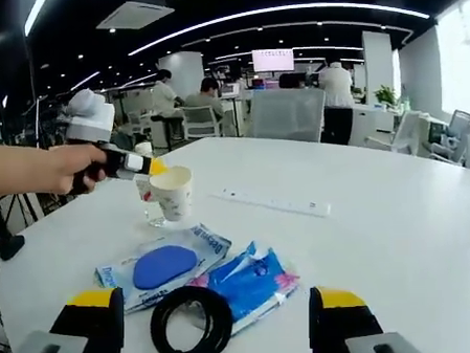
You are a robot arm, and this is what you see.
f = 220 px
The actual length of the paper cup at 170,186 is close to 95 millimetres.
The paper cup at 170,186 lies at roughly 376 millimetres from the camera.
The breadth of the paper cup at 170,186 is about 67 millimetres.
